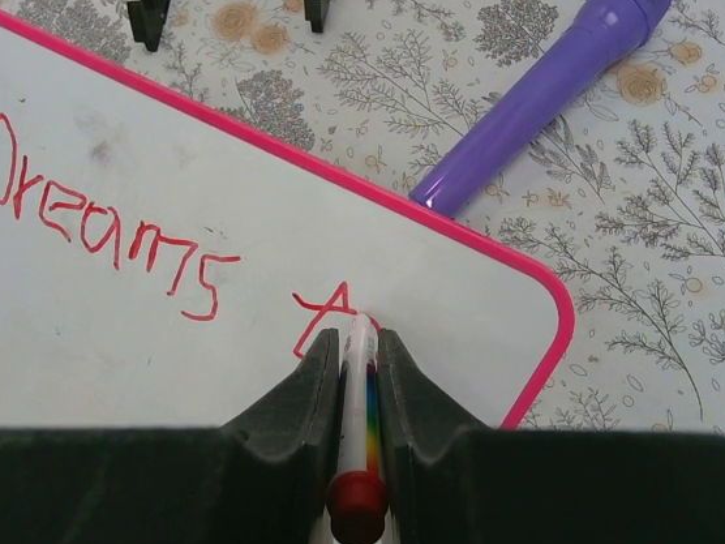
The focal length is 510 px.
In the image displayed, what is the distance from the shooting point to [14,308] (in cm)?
24.9

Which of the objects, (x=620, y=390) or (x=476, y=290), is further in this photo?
(x=620, y=390)

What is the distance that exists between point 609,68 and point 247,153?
278 mm

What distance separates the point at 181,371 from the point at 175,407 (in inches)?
0.76

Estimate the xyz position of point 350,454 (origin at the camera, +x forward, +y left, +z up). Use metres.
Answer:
(0.090, 0.002, -0.032)

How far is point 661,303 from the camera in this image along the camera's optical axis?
0.998 ft

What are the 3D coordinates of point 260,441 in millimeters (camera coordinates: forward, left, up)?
(74, 15, -25)

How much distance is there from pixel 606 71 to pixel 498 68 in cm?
7.3

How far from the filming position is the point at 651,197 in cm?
32.3

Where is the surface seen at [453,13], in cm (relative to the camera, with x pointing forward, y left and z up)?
(39.0, -6.9, 19.7)

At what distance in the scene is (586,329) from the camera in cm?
30.9

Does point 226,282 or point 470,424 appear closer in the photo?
point 470,424

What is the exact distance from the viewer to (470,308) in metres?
0.196

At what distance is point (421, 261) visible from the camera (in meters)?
0.197

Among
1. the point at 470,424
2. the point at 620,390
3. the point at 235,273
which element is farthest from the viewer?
the point at 620,390

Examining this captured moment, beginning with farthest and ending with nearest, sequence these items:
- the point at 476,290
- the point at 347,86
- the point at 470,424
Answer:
the point at 347,86 → the point at 476,290 → the point at 470,424

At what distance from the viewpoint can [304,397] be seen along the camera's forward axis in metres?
0.095

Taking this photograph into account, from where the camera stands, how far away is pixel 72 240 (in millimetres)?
232

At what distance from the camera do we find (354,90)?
389 mm

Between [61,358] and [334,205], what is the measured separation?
159 millimetres

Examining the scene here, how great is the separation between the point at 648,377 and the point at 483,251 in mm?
174

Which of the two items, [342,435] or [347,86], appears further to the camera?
[347,86]

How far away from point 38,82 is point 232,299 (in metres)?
0.124
